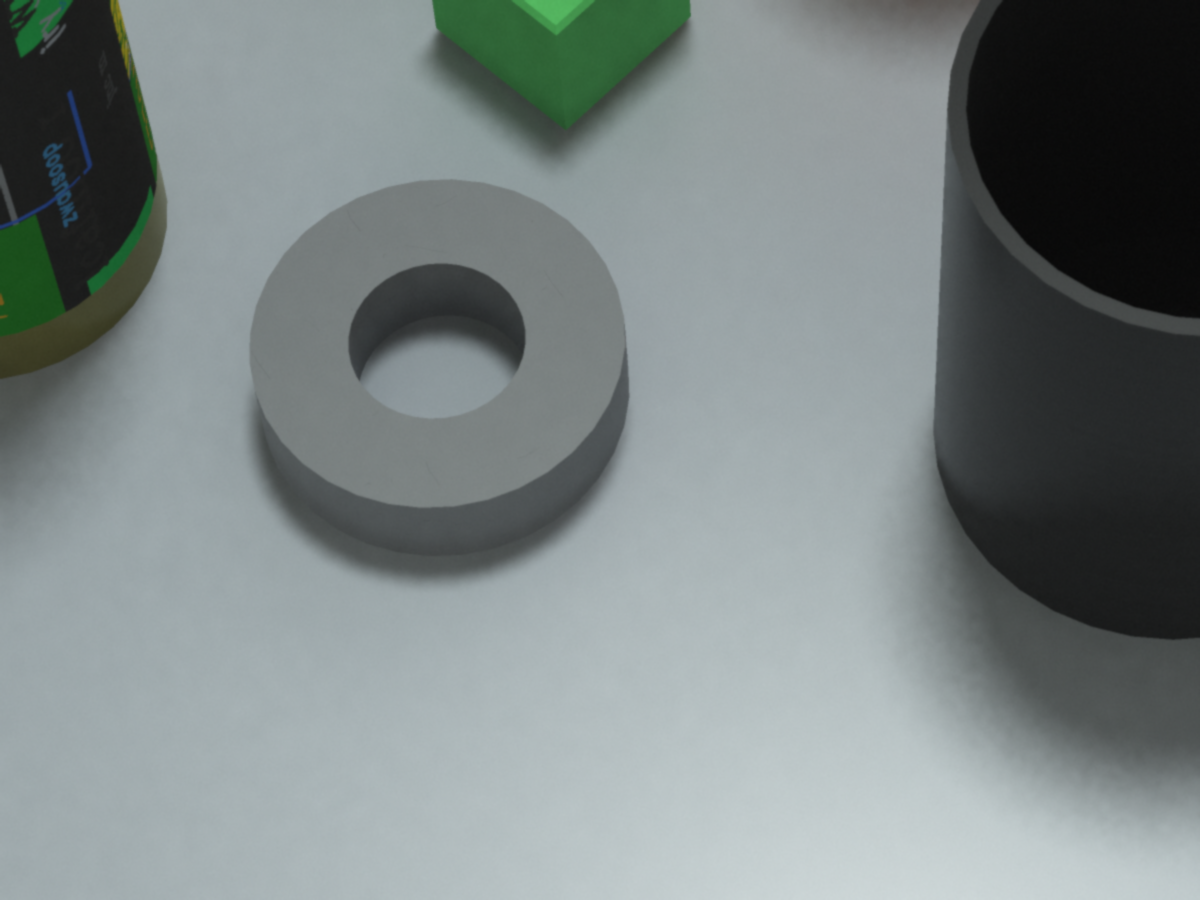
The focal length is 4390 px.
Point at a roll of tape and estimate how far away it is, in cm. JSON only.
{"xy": [477, 452], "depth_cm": 77.7}
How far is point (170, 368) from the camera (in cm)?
81.0
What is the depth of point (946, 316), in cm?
74.2
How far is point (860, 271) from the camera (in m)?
0.813
